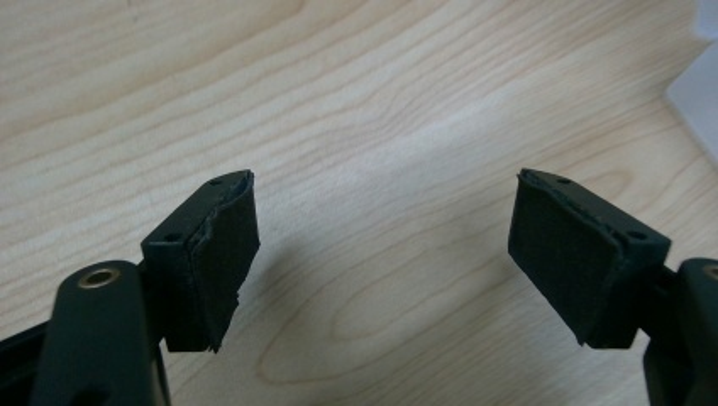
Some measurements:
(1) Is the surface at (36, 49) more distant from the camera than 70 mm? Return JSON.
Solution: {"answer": true}
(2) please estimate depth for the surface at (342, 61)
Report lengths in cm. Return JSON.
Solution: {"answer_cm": 13.7}
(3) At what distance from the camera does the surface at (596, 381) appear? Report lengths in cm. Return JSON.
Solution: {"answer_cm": 9.4}
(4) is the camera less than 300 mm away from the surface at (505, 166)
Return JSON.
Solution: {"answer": true}
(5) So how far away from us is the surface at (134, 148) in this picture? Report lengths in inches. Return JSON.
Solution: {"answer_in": 4.9}
